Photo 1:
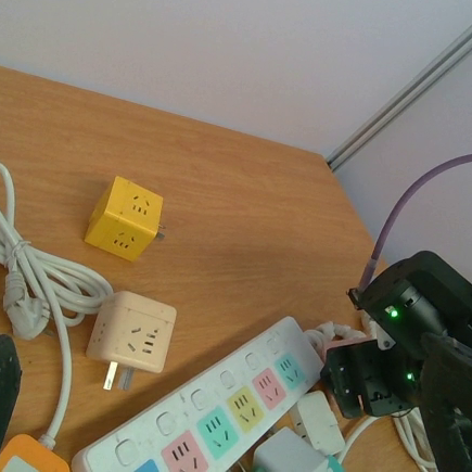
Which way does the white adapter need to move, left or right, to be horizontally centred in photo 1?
right
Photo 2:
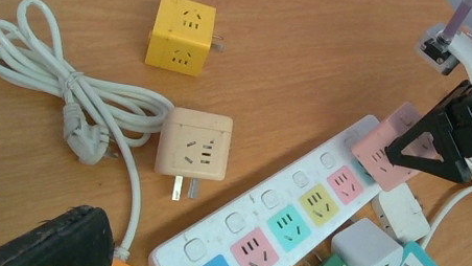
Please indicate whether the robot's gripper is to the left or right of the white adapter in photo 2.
left
